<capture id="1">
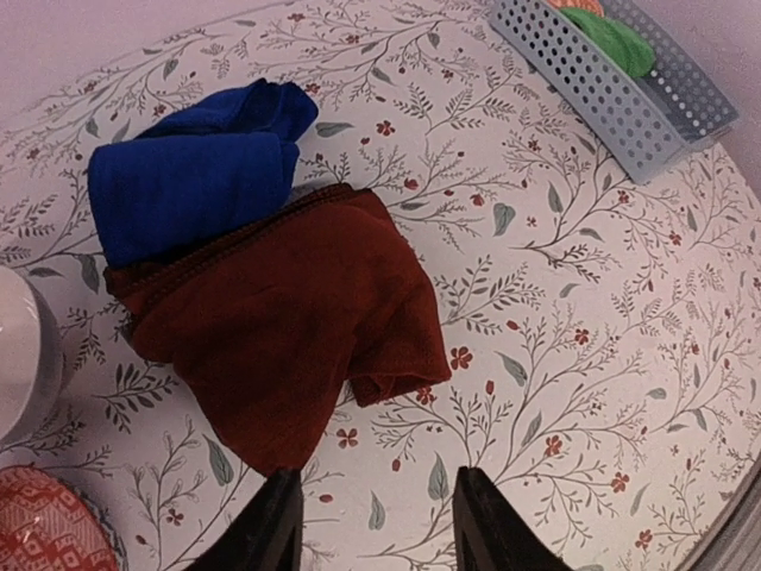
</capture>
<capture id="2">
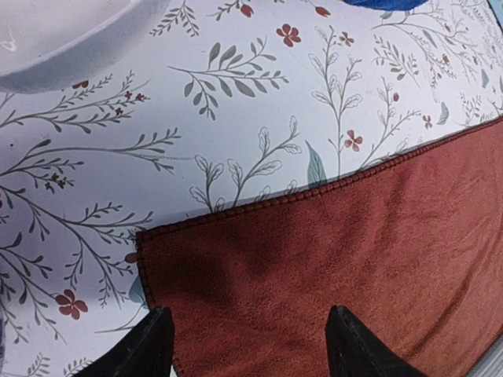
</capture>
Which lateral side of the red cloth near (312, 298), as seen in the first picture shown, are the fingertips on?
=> Right
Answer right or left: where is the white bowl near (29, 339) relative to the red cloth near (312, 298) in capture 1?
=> Left
